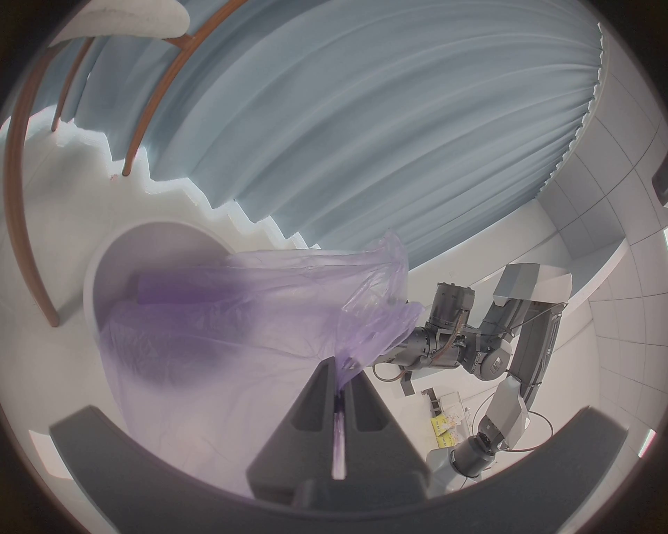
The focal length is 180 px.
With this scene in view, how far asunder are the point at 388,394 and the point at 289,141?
1.536m

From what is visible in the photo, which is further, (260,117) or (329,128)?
(329,128)

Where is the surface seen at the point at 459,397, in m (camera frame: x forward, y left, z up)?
(1.704, -1.613, -1.669)

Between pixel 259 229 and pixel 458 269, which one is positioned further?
pixel 458 269

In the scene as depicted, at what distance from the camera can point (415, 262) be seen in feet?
7.236

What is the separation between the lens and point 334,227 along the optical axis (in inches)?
37.12

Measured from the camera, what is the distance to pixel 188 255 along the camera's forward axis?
0.826 ft

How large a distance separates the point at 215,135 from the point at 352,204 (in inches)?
25.28

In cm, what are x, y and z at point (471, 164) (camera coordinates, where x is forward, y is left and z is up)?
(77.0, -77.2, 58.7)

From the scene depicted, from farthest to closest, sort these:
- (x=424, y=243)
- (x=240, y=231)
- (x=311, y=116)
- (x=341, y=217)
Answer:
(x=424, y=243)
(x=341, y=217)
(x=240, y=231)
(x=311, y=116)

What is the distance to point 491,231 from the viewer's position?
1976mm

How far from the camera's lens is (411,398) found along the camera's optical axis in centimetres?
143.8

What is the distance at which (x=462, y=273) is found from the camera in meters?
2.153

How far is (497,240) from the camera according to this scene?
1919mm

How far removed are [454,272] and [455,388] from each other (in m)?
1.592

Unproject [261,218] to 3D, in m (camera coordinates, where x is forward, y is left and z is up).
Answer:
(0.679, 0.291, 0.199)

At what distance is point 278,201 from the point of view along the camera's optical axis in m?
0.626

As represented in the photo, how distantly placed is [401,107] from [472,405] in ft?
9.670

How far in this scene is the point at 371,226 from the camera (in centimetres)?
108.1

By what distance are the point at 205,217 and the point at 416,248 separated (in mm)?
1733

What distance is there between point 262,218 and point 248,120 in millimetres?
370

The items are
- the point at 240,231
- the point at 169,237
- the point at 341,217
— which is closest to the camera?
the point at 169,237

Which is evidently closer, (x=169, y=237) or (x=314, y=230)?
(x=169, y=237)
